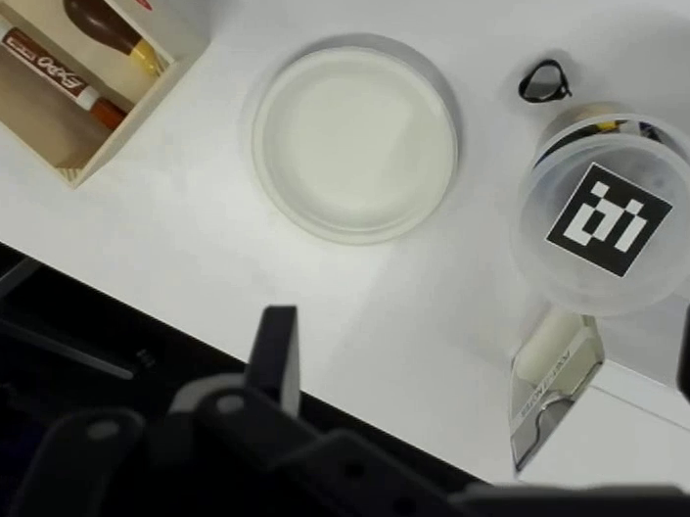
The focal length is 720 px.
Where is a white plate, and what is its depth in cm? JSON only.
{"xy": [355, 134], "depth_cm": 51.9}
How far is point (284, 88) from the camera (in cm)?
50.6
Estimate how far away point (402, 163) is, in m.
0.521
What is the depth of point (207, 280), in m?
0.607
